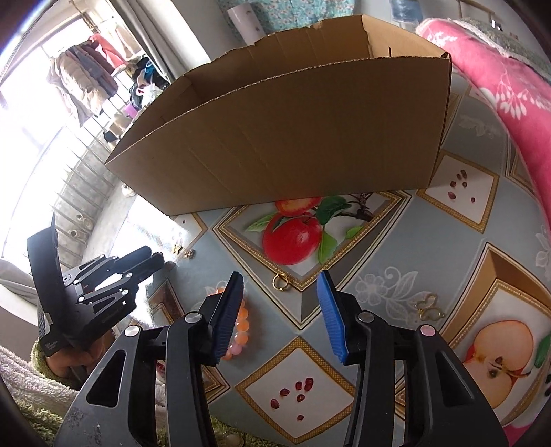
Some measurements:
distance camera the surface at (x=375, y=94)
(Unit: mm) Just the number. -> 84
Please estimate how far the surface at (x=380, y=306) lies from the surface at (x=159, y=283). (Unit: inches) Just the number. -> 8.5
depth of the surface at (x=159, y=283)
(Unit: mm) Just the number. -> 202
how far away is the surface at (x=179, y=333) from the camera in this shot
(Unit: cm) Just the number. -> 6.5
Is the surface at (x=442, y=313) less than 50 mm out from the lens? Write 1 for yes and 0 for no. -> 0
